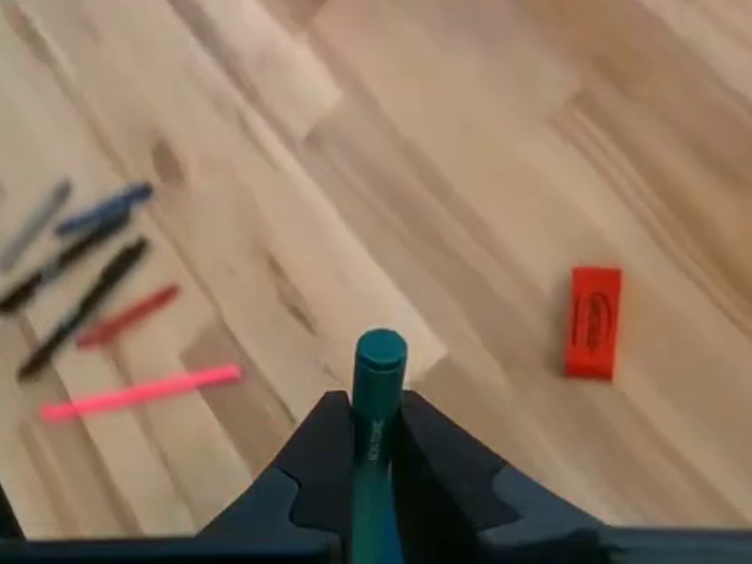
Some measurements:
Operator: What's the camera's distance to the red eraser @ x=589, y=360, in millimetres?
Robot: 253 mm.
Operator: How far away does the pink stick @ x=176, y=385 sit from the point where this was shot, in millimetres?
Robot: 354 mm.
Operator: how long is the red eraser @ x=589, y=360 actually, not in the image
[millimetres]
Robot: 47 mm.
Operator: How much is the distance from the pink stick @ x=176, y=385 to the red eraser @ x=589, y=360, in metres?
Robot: 0.230 m.
